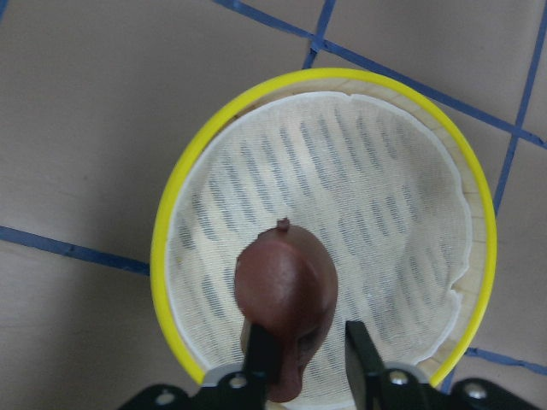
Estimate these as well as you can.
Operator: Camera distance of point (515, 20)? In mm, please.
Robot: 421
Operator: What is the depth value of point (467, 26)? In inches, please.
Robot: 15.9
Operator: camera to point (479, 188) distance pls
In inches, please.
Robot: 10.3
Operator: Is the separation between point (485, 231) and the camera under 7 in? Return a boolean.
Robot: false
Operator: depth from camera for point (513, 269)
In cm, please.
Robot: 42.4
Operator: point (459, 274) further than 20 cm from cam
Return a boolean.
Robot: true
